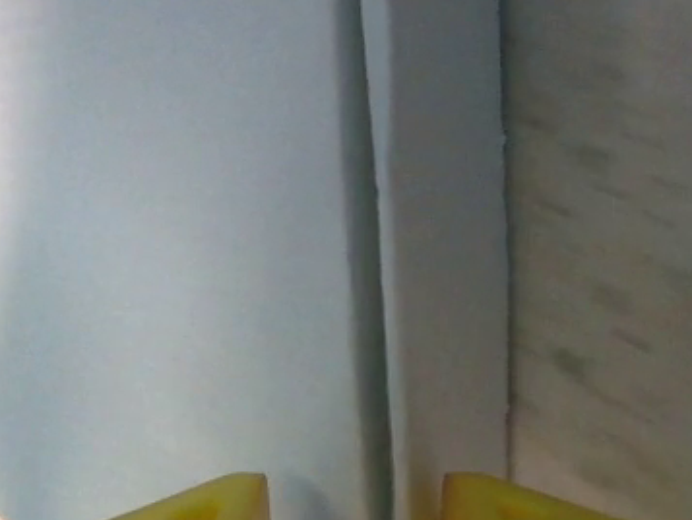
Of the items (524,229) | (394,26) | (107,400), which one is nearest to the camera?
(394,26)

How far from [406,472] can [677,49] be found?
5.9 cm

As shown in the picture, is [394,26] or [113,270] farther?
[113,270]

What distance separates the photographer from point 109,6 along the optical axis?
4.30 inches

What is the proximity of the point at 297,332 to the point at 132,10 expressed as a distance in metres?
0.052

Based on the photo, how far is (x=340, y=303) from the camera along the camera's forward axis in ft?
0.287

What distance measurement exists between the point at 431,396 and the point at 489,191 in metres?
0.029

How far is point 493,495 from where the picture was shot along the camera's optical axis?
0.083m

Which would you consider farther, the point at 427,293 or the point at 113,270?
the point at 113,270

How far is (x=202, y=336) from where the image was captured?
0.352ft

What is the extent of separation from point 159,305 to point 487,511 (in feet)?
0.189

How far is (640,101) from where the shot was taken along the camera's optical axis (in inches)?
3.63

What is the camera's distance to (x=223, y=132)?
97 mm

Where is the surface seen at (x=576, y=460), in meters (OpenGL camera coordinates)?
(0.032, -0.028, -0.107)

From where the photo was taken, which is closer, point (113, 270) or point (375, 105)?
point (375, 105)

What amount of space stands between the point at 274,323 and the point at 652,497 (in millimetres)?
55

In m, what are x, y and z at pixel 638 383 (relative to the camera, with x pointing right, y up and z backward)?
(0.038, -0.016, -0.099)

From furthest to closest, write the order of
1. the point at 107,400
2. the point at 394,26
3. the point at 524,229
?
the point at 107,400 → the point at 524,229 → the point at 394,26

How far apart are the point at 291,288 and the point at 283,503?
0.098ft

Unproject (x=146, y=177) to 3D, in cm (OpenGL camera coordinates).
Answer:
(-2.9, 1.2, -11.0)

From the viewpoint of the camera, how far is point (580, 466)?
10.7 centimetres

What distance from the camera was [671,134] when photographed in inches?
3.56

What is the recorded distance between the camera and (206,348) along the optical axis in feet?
0.352
